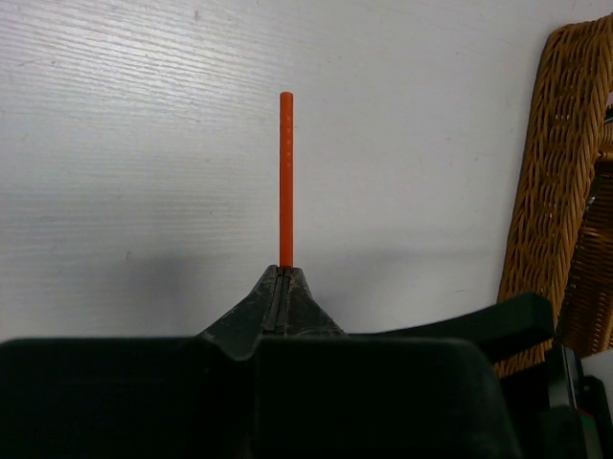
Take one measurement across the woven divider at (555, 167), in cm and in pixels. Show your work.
Physical span ≈ 25.8 cm
Opposite edges: (555, 31), (555, 320)
Span in the image = 320 - 31 = 289 px
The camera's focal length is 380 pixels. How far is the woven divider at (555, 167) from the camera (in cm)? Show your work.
Distance from the camera = focal length · physical span / span in the image = 380 · 25.8 / 289 = 33.9 cm
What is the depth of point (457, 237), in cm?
34.8
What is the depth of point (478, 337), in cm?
16.5
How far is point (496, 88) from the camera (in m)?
0.326
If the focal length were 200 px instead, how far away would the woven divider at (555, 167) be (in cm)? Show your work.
Distance from the camera = focal length · physical span / span in the image = 200 · 25.8 / 289 = 17.9 cm
